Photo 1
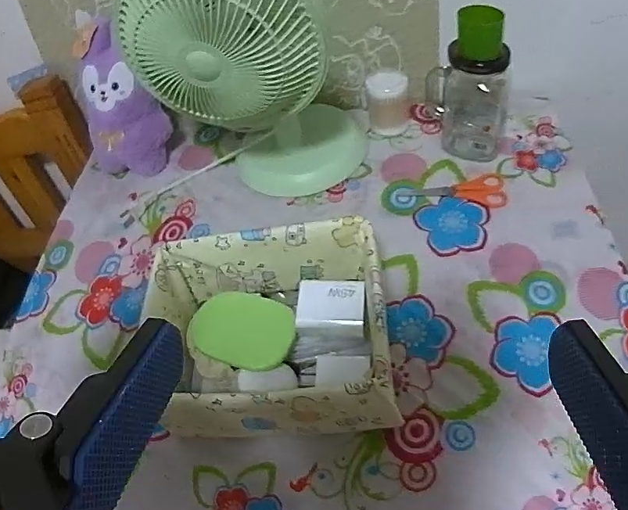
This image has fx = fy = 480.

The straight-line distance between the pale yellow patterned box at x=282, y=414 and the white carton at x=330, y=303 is 10cm.
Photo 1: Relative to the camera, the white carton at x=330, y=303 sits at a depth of 40cm.
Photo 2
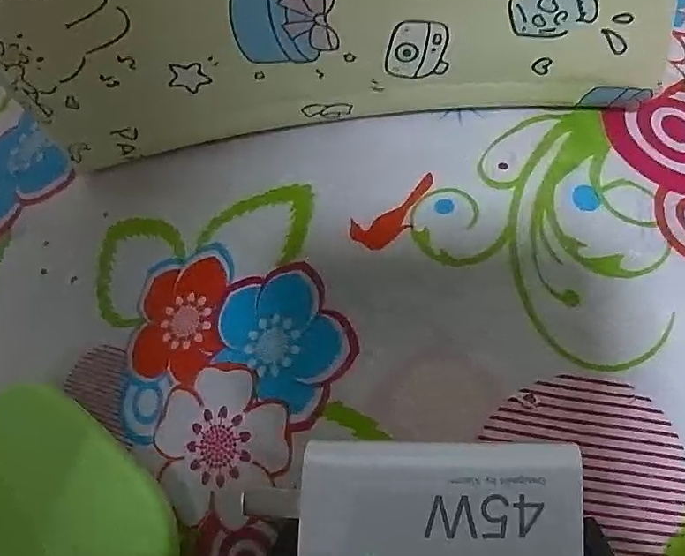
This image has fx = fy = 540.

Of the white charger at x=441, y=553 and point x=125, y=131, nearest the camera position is the white charger at x=441, y=553.
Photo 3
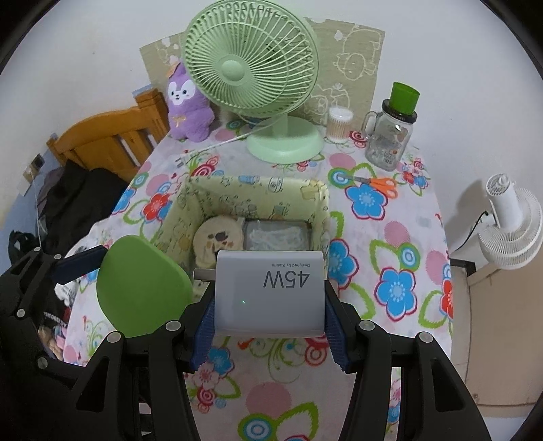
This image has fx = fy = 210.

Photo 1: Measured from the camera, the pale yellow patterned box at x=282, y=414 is 34cm away.
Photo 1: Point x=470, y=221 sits 51cm from the camera.
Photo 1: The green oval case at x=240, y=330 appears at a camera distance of 41cm.
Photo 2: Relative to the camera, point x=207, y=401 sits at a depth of 14cm.
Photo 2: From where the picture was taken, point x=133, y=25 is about 13cm away.
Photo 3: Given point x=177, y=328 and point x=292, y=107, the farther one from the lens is point x=292, y=107.
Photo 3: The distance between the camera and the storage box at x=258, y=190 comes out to 27cm.
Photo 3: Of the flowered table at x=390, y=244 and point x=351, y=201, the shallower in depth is the flowered table at x=390, y=244.
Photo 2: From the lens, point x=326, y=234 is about 16cm away.
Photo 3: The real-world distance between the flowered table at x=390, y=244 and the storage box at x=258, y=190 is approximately 23cm.
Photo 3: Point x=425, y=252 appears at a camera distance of 29cm.
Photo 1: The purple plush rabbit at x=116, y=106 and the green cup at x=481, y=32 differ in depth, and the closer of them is the green cup.
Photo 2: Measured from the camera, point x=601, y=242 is 14cm away.
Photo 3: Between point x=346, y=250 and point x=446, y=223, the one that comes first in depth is point x=346, y=250.
